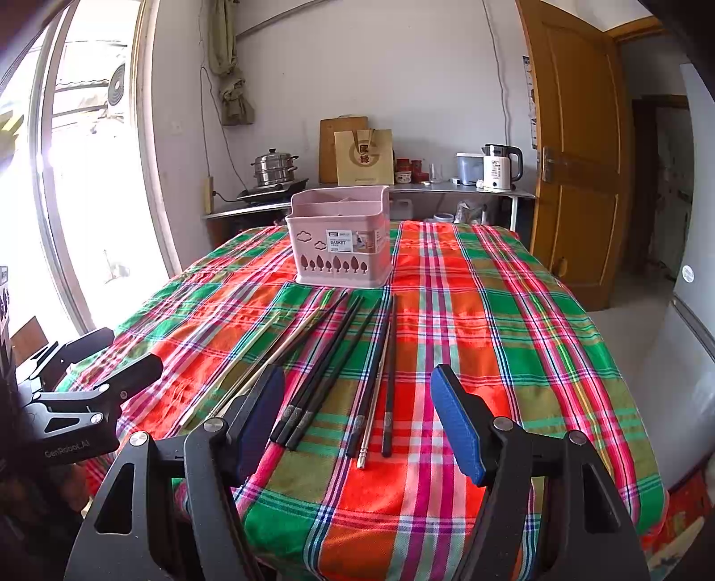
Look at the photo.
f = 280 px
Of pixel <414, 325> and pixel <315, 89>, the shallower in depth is pixel <414, 325>.
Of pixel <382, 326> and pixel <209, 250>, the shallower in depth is pixel <382, 326>.
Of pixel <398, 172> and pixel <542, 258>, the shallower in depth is pixel <542, 258>.
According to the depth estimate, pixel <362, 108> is 1.43m from the camera.
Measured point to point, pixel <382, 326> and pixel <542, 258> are 1.40m apart.
